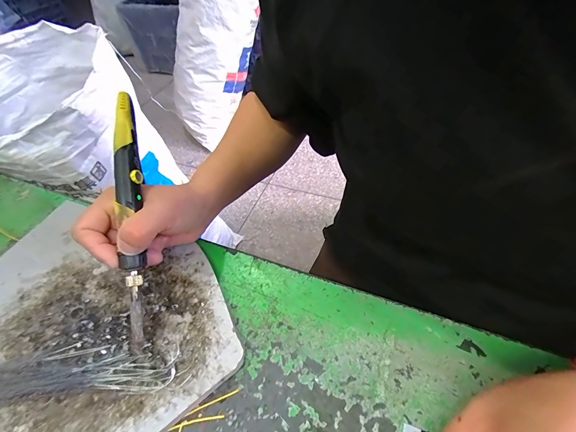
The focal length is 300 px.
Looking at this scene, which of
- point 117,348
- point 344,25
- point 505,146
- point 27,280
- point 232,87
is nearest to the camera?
point 505,146

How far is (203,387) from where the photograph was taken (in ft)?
0.716

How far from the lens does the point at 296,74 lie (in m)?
0.229

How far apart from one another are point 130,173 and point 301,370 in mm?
203

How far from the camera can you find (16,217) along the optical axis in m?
0.372

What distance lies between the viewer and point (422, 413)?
8.05 inches

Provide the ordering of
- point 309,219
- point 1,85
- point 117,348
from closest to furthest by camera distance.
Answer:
point 117,348, point 1,85, point 309,219

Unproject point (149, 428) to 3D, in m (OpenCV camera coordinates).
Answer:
(-0.095, 0.146, 0.205)

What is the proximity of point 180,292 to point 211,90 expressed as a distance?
1.402 meters

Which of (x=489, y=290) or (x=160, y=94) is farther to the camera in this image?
(x=160, y=94)

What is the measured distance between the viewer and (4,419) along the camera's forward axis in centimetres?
21.7

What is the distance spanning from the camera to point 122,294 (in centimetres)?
27.2

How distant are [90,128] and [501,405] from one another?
56.4cm

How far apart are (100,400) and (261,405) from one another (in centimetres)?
11.7

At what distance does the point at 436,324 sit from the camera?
0.789 feet

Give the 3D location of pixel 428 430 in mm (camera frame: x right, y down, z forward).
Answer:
(93, 142, 198)

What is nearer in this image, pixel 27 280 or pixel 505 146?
pixel 505 146

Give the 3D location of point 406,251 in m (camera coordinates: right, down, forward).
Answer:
(0.113, 0.033, 0.283)

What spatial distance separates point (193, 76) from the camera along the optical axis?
4.539 feet

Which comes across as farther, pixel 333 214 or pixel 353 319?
pixel 333 214

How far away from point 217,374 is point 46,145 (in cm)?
41.7

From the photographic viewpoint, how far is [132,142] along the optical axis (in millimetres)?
240

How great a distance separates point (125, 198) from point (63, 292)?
127mm
